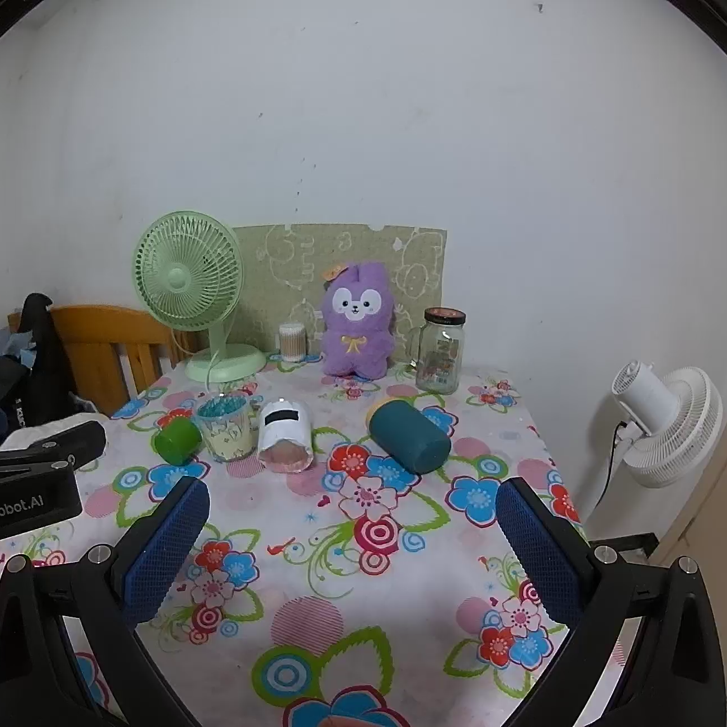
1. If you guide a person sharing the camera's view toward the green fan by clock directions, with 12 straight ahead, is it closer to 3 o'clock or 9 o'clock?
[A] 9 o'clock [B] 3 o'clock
[A]
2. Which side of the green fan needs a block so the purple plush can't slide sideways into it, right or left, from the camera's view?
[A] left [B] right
[B]
